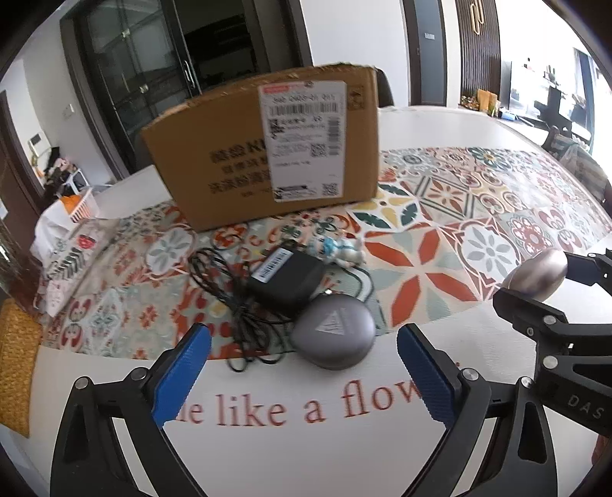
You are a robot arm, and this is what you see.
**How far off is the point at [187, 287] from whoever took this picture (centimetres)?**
22.7 centimetres

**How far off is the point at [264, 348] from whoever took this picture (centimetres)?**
16.2 centimetres

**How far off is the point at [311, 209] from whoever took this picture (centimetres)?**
27.1 centimetres

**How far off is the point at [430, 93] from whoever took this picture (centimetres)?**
254.5 centimetres

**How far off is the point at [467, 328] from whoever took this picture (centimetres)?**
14.9 centimetres

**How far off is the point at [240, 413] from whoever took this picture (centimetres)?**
14.1 centimetres

